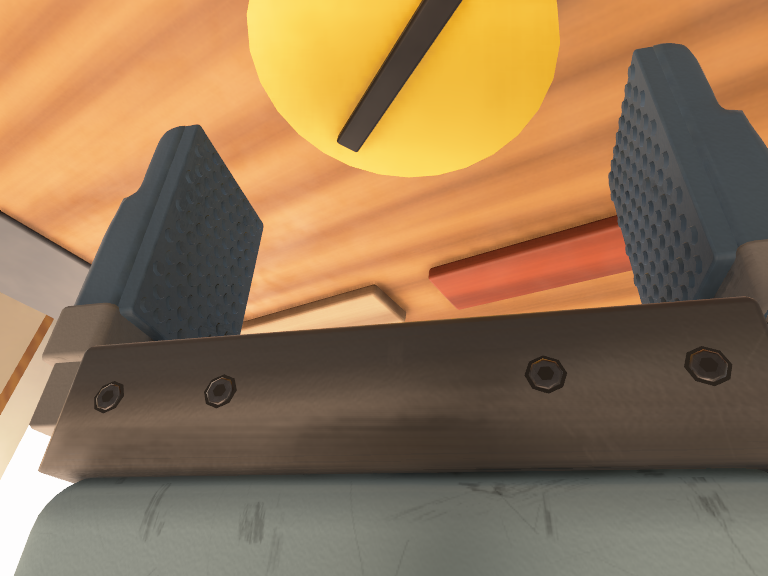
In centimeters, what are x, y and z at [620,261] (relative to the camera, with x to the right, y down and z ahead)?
(15.9, -1.8, 34.5)

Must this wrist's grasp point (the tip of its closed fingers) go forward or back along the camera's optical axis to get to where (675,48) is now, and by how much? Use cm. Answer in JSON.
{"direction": "back", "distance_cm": 2.9}

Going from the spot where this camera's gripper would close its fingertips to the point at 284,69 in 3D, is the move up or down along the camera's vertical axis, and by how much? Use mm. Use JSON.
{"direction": "up", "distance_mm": 31}

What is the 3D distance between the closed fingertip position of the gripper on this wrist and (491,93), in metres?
0.040

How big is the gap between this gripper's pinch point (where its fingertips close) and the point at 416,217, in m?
0.227

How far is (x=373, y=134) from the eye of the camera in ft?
0.545

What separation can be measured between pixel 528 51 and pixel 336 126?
6.2cm

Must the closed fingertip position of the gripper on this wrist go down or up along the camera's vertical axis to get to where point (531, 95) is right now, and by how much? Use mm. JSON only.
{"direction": "up", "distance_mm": 22}

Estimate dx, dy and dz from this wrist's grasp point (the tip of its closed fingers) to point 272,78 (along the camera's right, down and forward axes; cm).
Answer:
(-4.0, -2.9, 2.7)

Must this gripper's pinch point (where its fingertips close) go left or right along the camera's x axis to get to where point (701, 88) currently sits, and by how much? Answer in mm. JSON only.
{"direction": "right", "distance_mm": 49}

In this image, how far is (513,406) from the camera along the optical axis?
0.061m

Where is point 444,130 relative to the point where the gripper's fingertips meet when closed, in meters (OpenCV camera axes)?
(0.012, -0.016, 0.034)

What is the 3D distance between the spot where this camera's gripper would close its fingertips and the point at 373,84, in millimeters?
34

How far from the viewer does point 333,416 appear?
6.5 cm

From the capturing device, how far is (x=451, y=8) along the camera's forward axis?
12.7 centimetres

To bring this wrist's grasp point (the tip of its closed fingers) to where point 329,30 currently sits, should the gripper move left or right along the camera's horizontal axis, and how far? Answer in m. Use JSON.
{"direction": "left", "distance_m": 0.022}

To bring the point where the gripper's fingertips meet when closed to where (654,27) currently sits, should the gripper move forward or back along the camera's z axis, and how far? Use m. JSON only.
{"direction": "forward", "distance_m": 0.102}

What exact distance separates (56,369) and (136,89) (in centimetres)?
25.5

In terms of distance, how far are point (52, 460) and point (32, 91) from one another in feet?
1.039

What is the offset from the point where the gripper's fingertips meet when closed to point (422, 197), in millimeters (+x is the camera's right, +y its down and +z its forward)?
(18, -26, 209)
